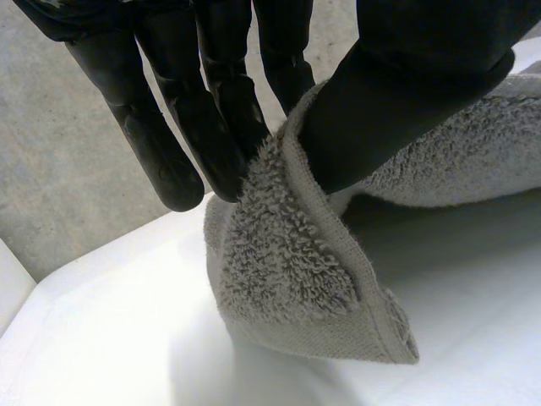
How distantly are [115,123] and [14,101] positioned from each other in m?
0.15

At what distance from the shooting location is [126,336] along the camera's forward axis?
1.042 feet

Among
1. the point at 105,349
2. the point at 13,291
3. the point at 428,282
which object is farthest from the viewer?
the point at 13,291

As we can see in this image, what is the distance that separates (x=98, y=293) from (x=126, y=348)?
0.528 ft

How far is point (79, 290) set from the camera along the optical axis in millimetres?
467

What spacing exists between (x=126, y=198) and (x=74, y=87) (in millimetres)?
204

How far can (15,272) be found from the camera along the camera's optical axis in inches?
21.26

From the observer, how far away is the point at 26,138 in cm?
54.2

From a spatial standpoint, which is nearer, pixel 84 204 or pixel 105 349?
pixel 105 349

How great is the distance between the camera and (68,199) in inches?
22.94

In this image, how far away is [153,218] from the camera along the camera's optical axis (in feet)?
2.10

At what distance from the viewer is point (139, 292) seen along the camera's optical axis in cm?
38.8

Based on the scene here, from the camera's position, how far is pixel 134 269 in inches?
17.87

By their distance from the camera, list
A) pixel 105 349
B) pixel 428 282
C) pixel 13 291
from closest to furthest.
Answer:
1. pixel 428 282
2. pixel 105 349
3. pixel 13 291

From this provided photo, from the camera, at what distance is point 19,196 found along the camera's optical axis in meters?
0.56

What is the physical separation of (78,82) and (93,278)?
0.33 metres

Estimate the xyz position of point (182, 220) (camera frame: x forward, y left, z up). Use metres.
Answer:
(0.568, 0.152, -0.025)

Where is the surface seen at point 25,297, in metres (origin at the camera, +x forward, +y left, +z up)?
(0.530, 0.396, -0.148)

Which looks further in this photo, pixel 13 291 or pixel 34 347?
pixel 13 291

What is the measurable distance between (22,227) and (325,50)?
2.166 feet

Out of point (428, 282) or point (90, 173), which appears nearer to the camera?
point (428, 282)

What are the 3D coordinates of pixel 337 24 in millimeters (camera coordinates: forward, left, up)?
(681, -137, 375)

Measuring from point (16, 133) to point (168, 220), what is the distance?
10.97 inches
